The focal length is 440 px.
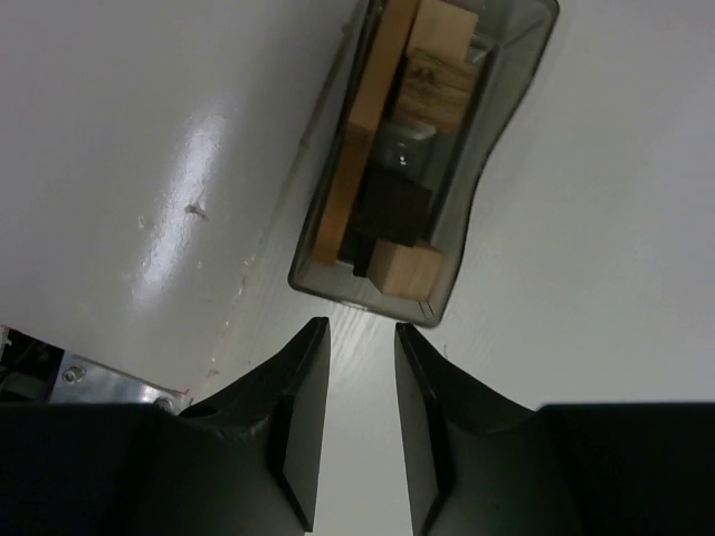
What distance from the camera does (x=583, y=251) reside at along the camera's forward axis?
0.919 feet

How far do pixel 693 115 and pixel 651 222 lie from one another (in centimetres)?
6.6

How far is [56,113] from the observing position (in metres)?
0.25

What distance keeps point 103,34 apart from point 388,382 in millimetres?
268

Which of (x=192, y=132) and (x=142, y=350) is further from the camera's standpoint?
(x=142, y=350)

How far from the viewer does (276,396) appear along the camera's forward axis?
0.281 feet

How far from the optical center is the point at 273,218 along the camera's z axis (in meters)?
0.27

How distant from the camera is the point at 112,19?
0.778 feet

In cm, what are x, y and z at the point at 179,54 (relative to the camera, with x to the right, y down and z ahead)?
(-10.4, -12.2, 24.2)

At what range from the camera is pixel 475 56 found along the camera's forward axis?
0.25m

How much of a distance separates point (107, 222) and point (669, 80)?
0.34 metres

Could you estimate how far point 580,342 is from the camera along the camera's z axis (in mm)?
297

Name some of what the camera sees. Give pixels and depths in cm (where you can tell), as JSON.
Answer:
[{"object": "tan cube", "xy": [404, 271], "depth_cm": 23.0}, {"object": "dark brown block", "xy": [391, 208], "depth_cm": 21.0}, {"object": "clear grey plastic bin", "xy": [450, 212]}, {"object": "long light tan bar", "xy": [360, 134], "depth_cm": 21.8}]

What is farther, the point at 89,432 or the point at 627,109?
the point at 627,109

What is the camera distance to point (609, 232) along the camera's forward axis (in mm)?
277

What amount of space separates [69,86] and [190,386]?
0.20 meters

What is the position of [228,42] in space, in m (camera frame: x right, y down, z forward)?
(-0.076, -0.128, 0.241)

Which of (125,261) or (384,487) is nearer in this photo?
(125,261)
